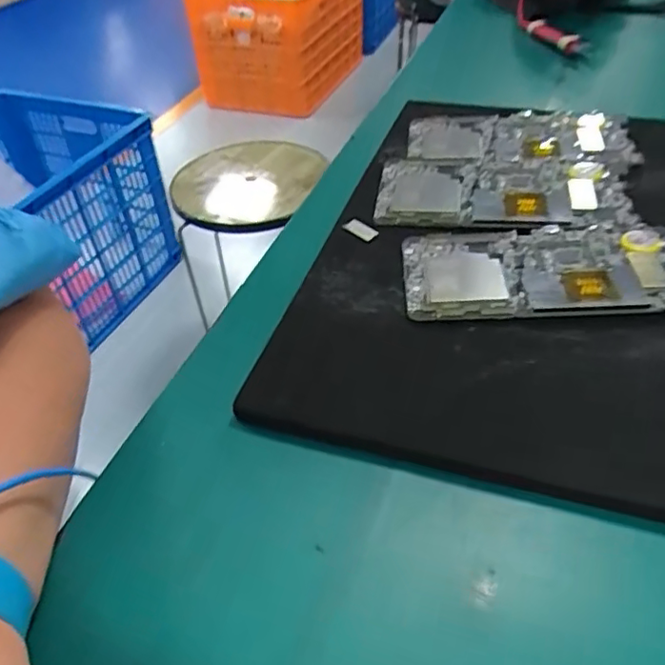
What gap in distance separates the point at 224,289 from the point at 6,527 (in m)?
1.18

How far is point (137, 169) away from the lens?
56.55 inches

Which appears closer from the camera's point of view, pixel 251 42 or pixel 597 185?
pixel 597 185

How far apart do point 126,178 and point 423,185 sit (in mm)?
1216

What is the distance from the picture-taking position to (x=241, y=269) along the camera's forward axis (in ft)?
4.30

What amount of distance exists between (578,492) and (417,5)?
174.7 cm

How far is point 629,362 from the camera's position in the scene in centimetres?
28.3

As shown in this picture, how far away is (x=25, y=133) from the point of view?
153.5 cm

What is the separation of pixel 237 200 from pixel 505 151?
838mm

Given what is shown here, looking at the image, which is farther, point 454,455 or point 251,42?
point 251,42

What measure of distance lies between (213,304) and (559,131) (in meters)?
1.09

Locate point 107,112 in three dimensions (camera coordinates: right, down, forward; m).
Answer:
(-0.558, -0.544, 1.475)

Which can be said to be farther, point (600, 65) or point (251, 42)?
point (251, 42)

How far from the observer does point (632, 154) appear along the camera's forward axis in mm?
389

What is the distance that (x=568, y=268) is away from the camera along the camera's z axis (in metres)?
0.32

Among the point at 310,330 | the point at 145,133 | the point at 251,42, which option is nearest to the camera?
the point at 310,330

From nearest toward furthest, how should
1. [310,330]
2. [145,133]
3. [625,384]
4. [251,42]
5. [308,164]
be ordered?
[625,384], [310,330], [308,164], [145,133], [251,42]

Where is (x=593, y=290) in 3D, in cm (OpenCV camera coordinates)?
(13.2, -2.1, 30.1)

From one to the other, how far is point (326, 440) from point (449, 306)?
0.10 m

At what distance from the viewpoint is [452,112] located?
0.47 meters

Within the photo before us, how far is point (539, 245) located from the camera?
33.7 cm

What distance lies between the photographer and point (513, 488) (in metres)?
0.24

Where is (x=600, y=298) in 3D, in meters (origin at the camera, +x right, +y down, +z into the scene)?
(0.134, -0.017, 0.297)
